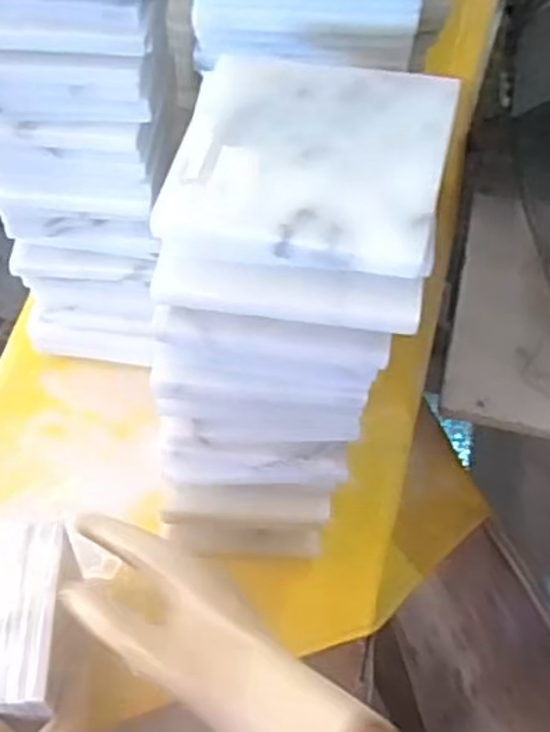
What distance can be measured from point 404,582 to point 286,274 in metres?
0.377

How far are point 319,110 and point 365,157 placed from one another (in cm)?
3.3

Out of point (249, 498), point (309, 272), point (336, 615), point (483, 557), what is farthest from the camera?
point (483, 557)

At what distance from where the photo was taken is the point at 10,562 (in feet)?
1.474

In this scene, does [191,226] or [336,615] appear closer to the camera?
[191,226]

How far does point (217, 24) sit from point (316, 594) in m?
0.349

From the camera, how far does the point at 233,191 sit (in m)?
0.327

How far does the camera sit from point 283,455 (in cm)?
44.9

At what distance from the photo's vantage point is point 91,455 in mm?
596

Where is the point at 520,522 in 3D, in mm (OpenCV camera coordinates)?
(425, 279, 1542)

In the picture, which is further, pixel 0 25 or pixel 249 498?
pixel 249 498

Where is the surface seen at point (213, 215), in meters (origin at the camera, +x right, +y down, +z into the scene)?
(-0.024, -0.056, 0.322)

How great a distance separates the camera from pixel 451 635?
941 mm

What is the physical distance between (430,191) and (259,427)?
153mm

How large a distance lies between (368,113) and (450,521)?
1.519ft

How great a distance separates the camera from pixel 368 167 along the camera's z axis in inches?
13.07

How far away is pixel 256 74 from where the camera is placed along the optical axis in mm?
368

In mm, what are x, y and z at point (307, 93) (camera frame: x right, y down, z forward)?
(12, -110, 357)

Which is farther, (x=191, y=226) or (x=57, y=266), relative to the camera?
(x=57, y=266)

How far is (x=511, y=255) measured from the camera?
0.807 meters

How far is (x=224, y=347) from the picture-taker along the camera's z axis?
36.5 cm

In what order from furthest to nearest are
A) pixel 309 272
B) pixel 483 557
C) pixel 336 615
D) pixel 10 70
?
pixel 483 557 > pixel 336 615 > pixel 10 70 > pixel 309 272

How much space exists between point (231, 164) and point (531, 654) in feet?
1.971
